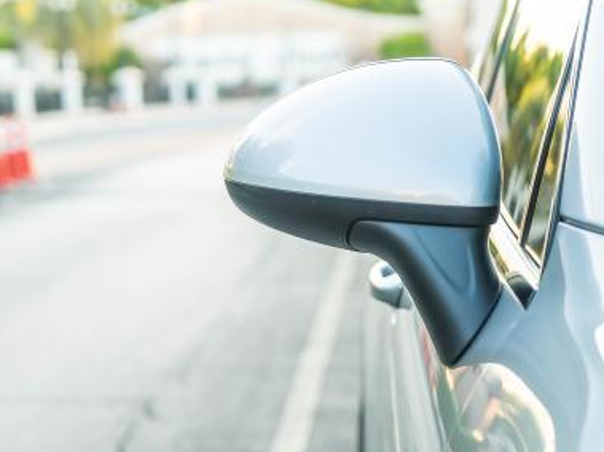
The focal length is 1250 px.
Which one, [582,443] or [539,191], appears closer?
[582,443]

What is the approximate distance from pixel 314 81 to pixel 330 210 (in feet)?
0.65

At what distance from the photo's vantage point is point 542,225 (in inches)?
52.8

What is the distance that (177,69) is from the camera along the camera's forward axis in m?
69.1

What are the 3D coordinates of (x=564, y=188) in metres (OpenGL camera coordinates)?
(0.26, 0.04, -1.24)

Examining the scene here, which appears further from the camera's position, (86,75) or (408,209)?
(86,75)

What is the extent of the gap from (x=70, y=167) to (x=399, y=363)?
1982 cm

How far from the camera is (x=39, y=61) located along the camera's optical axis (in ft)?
181

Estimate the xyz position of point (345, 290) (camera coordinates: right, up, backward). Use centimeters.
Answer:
(31, -46, -896)

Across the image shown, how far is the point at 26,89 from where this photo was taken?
38.2 meters

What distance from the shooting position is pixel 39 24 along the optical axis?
55911 mm

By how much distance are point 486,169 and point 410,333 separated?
815mm

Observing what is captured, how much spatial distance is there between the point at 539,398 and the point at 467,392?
0.23 metres

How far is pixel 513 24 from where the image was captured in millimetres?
2133

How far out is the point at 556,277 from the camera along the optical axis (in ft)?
3.92

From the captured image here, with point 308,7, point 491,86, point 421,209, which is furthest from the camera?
point 308,7

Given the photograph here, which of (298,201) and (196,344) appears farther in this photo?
(196,344)

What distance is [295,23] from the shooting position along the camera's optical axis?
7377cm

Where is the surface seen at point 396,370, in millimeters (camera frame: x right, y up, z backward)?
(158, -243, -2107)

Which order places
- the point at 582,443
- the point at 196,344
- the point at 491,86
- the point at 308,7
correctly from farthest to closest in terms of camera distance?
the point at 308,7
the point at 196,344
the point at 491,86
the point at 582,443

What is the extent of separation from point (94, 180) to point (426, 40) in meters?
41.9

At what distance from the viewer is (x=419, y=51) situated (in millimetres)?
62362

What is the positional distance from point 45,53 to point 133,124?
16.4m
